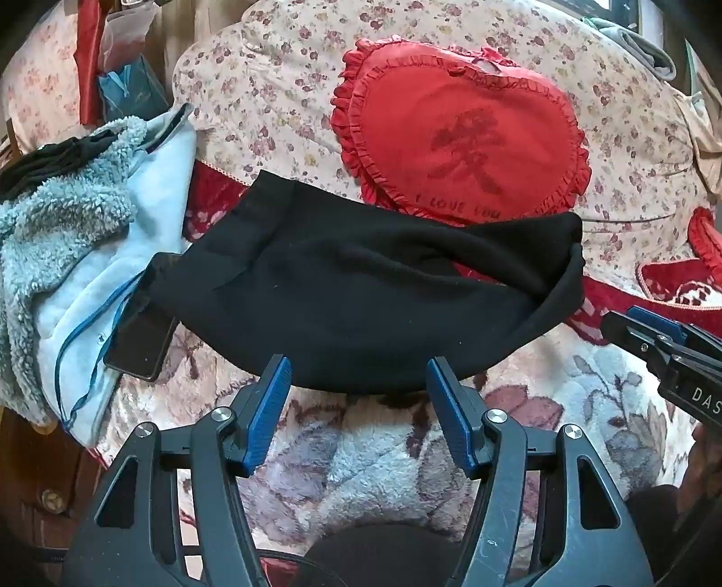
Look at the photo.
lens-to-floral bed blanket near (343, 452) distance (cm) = 17.7
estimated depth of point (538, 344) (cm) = 23.3
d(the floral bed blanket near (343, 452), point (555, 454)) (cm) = 15.0
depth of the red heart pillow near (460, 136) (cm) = 32.1
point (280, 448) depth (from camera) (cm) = 17.8
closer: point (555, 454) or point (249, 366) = point (555, 454)
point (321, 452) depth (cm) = 17.6
